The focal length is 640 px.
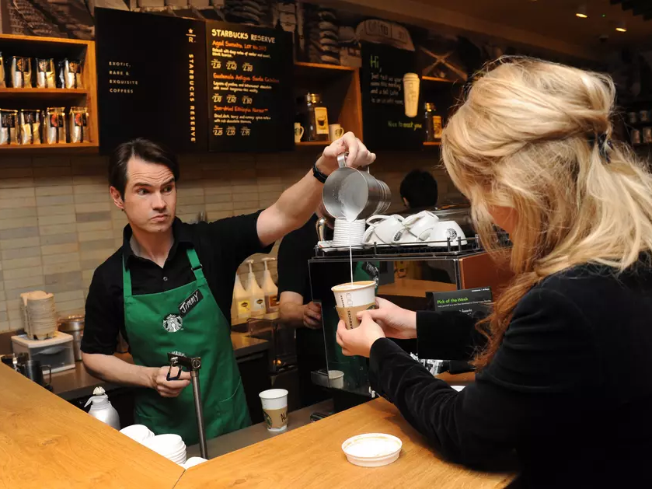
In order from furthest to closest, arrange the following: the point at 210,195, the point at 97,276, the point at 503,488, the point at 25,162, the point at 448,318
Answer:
the point at 210,195 > the point at 25,162 > the point at 97,276 > the point at 448,318 > the point at 503,488

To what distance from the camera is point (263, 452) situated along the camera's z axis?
1262mm

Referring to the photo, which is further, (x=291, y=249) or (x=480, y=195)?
(x=291, y=249)

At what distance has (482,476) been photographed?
111 centimetres

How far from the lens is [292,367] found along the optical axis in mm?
3530

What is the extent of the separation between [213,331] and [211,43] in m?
2.14

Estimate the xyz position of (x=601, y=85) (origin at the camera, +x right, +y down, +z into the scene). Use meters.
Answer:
(0.47, -0.27, 1.09)

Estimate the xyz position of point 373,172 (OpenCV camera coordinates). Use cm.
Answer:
(39, -59, 523)

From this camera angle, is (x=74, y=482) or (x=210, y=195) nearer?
(x=74, y=482)

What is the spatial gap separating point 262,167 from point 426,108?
160 centimetres

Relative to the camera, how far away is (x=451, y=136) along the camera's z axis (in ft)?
3.75

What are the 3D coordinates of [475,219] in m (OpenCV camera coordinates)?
(0.29, -0.05, 1.23)

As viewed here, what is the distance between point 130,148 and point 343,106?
2.63 m

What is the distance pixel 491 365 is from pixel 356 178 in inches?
31.9

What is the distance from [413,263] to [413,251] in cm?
5

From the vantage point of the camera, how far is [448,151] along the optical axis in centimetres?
115

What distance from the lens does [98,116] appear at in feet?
10.9

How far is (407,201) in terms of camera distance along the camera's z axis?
4081mm

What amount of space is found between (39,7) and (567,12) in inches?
178

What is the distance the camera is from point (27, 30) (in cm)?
339

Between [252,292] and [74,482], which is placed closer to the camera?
[74,482]

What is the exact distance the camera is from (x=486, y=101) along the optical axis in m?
1.09

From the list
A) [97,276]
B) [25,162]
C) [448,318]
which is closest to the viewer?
[448,318]
